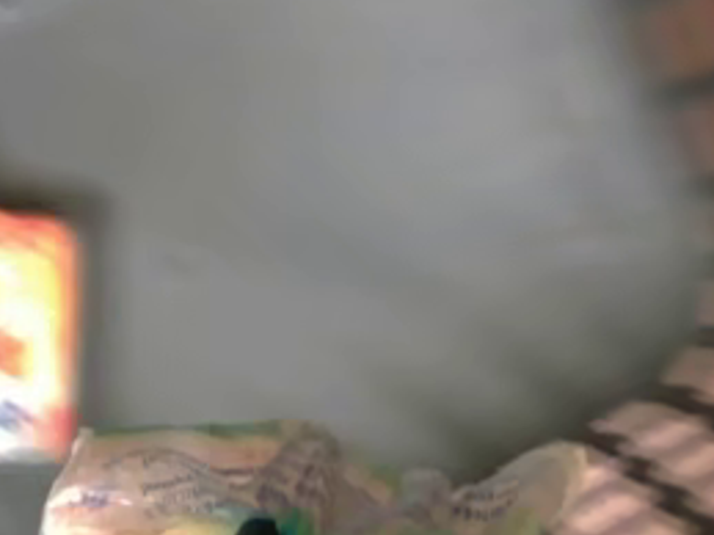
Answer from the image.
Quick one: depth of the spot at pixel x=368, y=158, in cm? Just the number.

30.8

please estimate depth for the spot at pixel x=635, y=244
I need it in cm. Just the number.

31.3

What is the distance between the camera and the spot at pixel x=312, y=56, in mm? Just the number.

304

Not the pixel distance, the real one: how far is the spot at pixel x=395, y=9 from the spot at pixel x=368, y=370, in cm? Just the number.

12.4

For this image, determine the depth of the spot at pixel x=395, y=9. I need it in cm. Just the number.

30.4

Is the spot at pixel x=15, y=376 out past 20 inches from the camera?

no

